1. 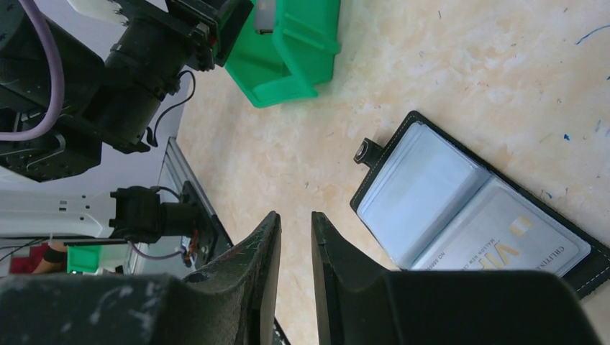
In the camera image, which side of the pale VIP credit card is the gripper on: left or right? left
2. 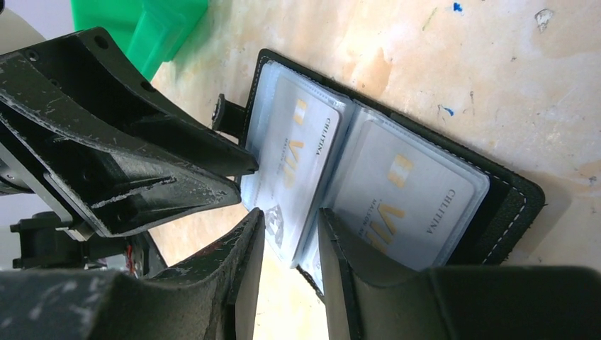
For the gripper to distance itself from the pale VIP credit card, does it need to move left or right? left
